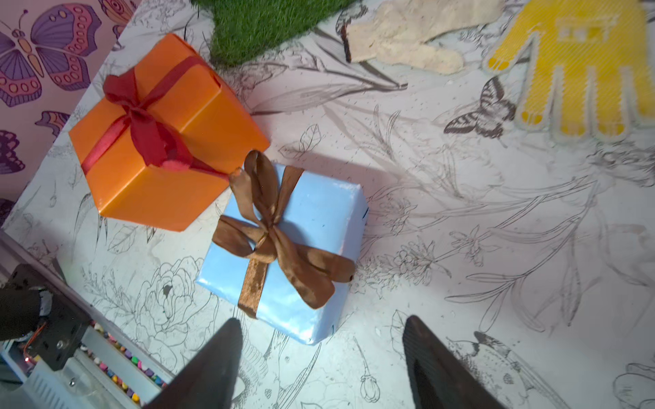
Should someone behind the camera, looking the same way, grab the red ribbon near x=160, y=145 with their left or right hand if they want to reach across their body? right
Would shifting the gripper to the right, as the camera sees it, shrink its sideways misalignment with the red ribbon near x=160, y=145? no
To move the orange box near x=140, y=193 farther from the frame's centre, would a right or left pan of the camera help? right
